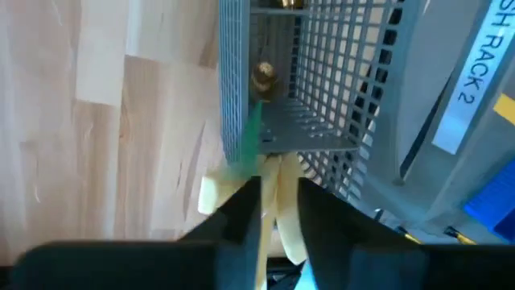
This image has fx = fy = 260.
(1) How far does the TCP still need to travel forward to reach the level of the gold spoon at column 263, row 76? Spell it out.
Solution: Nineteen centimetres
(2) left/right + up/down from the gripper's centerline to the gold spoon at column 263, row 76
Spell it out.
Solution: Left zero centimetres; up two centimetres
